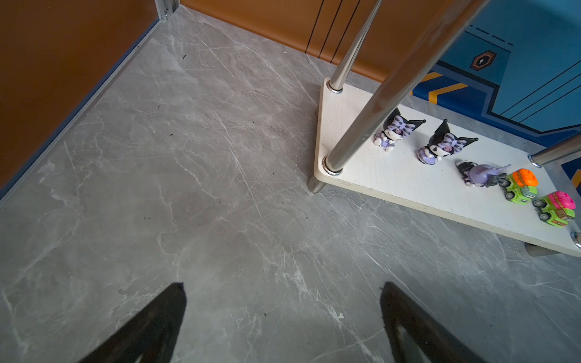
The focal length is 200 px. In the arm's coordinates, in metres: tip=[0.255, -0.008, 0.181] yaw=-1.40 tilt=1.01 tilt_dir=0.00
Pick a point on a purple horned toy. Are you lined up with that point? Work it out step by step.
Purple horned toy: pixel (444, 145)
Spot straight below the gripper: (245, 298)
Offset right in the picture ≈ 0.253 m
Offset up in the picture ≈ 0.177 m
Picture right, in the arm's axes = (cos(yaw), sin(yaw)) = (cos(-1.40), sin(-1.40)) = (0.170, -0.985)
Picture up, in the arm's axes = (-sin(yaw), cos(yaw)) = (0.985, 0.170)
Move = offset right · picture right + offset up · picture up = 0.253 · (0.170, -0.985) + 0.177 · (0.985, 0.170) = (0.217, -0.219) m
New position = tip + move = (0.255, -0.008) + (0.217, -0.219) = (0.472, -0.227) m
Length of the move = √(0.217² + (-0.219)²) = 0.308 m
Lined up (within 0.02 m)? 0.308 ≥ 0.02, so no
